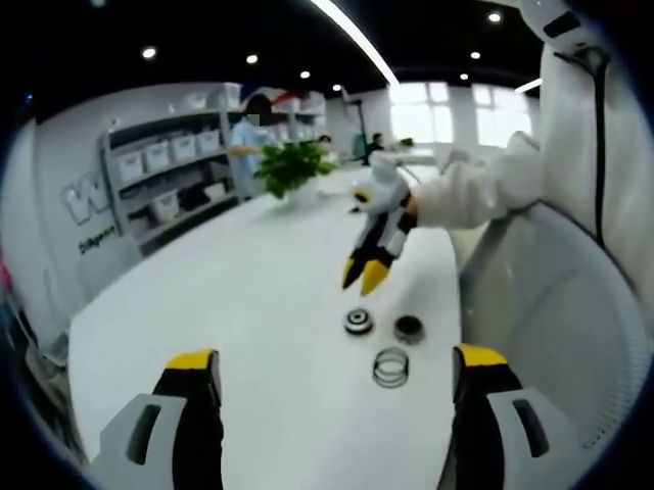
Who's closer to the camera, the point at (159, 180) or the point at (218, 268)?
A: the point at (218, 268)
B: the point at (159, 180)
A
From this vantage point, how far off is the point at (420, 189)?
A: 12.7cm
B: 31.3cm
C: 19.9cm
D: 8.1cm
B
Which is at less depth: the point at (494, 176) or the point at (252, 159)?
A: the point at (494, 176)
B: the point at (252, 159)
A
At what distance from the camera does the point at (319, 232) appear?
A: 198.6cm
B: 95.9cm
C: 138.0cm
D: 66.6cm
D
what depth is the point at (375, 76) at
A: 1379.7cm
B: 394.4cm
C: 737.7cm
D: 210.9cm
B
dist the point at (218, 268) to the point at (319, 232)?
A: 32.3cm
B: 53.2cm
C: 87.6cm
A
